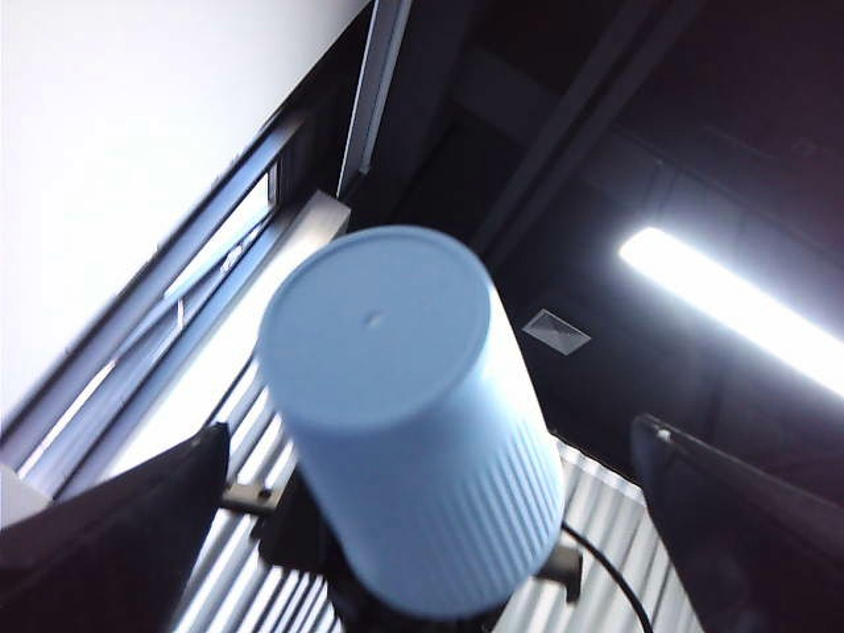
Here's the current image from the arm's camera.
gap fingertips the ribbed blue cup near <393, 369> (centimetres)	2
